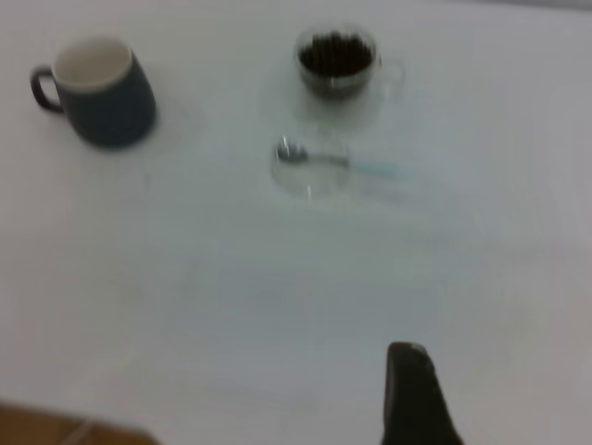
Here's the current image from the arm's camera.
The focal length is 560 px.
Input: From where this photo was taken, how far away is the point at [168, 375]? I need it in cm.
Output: 48.1cm
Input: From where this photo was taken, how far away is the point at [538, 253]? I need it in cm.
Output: 53.0cm
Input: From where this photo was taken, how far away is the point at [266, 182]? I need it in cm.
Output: 58.2cm
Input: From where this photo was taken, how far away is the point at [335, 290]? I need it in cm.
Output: 51.7cm
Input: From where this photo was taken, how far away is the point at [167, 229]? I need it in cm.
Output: 55.6cm
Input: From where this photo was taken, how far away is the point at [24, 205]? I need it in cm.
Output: 57.5cm
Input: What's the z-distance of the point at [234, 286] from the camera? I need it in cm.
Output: 52.2cm
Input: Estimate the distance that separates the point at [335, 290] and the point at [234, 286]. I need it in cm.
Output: 9.3cm
